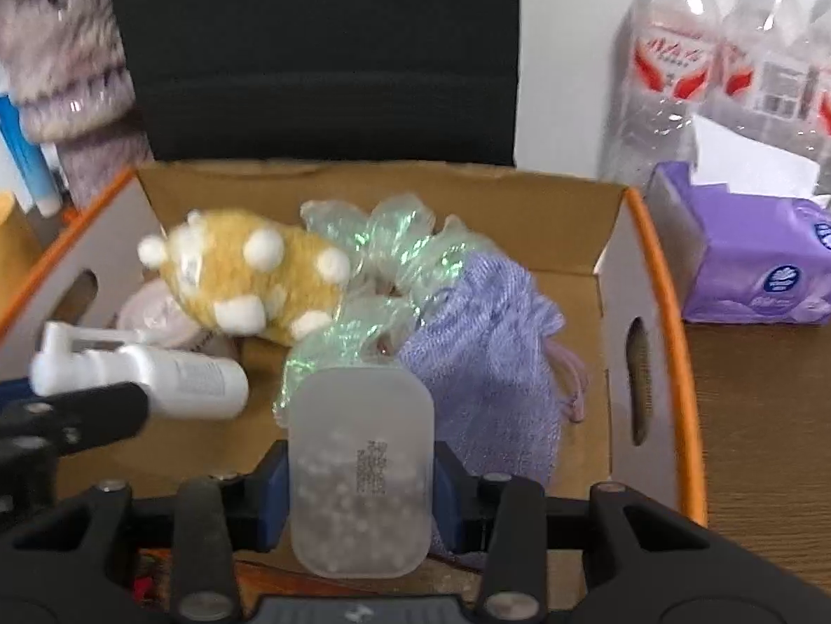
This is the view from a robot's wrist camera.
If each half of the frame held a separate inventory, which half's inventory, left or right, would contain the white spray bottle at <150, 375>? left
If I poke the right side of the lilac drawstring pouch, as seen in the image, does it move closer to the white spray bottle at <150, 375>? yes
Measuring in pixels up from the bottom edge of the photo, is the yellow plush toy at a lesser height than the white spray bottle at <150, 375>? no
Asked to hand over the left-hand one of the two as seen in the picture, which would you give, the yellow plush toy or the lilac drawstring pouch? the yellow plush toy
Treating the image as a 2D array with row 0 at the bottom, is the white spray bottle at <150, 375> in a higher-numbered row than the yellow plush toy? no
